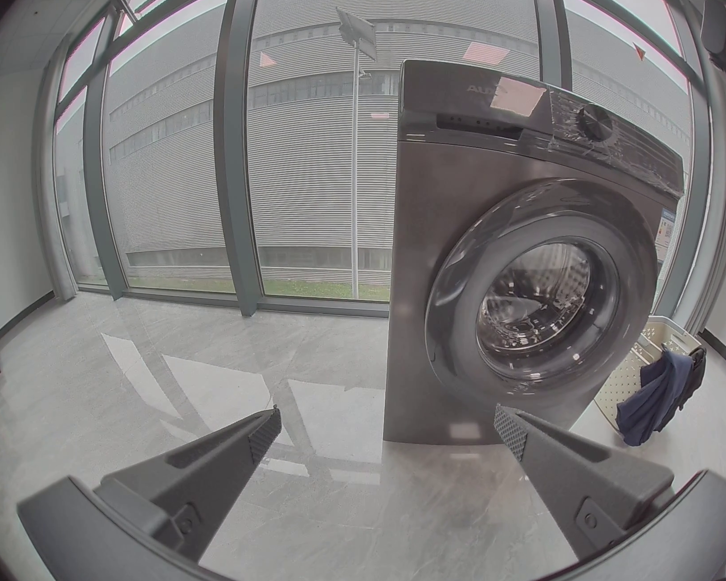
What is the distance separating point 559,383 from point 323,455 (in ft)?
2.013

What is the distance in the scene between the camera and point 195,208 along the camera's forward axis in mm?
1119

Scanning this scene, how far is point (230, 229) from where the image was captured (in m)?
1.021

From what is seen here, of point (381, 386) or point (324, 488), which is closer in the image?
point (324, 488)

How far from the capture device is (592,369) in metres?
0.330

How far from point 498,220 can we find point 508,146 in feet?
0.346

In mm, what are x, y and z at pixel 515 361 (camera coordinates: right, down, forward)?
(327, 153, 428)

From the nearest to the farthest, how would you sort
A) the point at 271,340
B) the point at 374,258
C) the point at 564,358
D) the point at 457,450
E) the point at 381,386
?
the point at 564,358 → the point at 457,450 → the point at 381,386 → the point at 271,340 → the point at 374,258

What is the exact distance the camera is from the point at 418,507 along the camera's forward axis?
0.412 meters

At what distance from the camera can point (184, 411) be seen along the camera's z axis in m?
0.642

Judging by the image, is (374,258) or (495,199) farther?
(374,258)

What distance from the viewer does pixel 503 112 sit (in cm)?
22.1

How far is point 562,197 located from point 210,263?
1561mm

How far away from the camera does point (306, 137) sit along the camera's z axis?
3.049ft

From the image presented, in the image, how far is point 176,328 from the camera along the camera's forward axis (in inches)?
43.15

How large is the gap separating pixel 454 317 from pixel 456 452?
47.2 cm

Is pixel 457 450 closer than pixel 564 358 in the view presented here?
No

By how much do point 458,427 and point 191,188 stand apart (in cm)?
160.2

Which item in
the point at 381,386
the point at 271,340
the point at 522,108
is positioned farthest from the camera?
the point at 271,340

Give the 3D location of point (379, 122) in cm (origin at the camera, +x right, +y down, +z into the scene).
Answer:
(5.9, -71.5, 86.0)

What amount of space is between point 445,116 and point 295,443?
804 millimetres

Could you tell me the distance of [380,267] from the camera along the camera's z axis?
115.6cm

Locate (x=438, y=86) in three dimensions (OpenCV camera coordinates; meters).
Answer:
(0.090, -0.263, 0.229)
